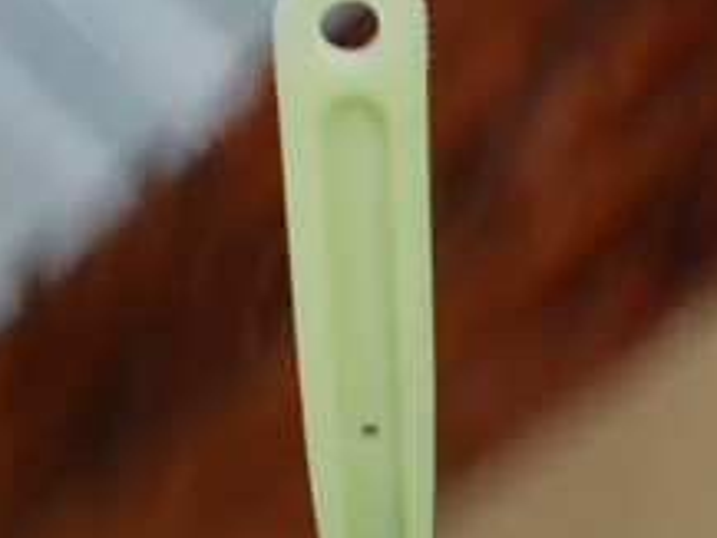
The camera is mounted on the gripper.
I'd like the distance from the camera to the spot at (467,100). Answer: around 348 mm
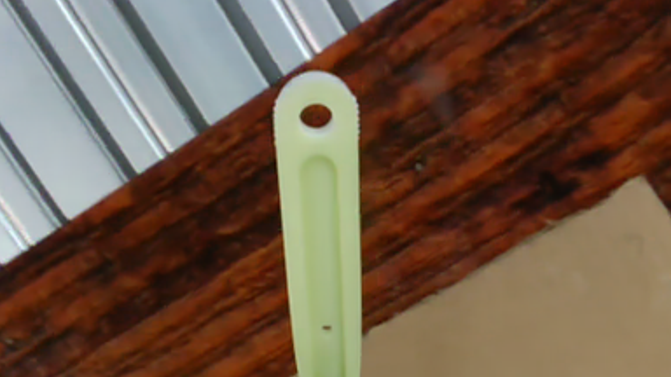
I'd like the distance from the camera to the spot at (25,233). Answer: around 366 mm
